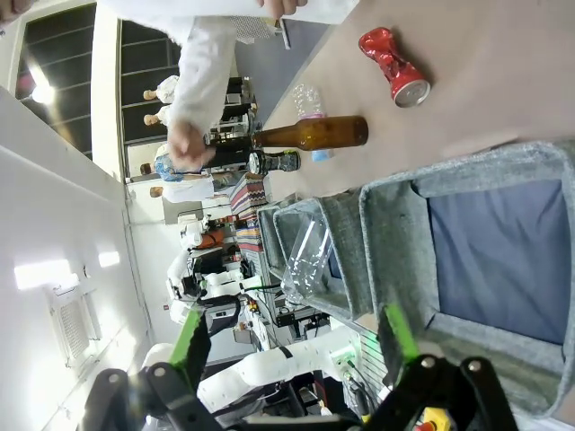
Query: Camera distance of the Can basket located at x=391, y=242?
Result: 42 cm
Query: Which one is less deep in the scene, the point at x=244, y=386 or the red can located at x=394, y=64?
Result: the red can located at x=394, y=64
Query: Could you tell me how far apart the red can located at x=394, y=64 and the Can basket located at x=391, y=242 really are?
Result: 24 cm
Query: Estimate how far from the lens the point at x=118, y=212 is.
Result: 534 cm
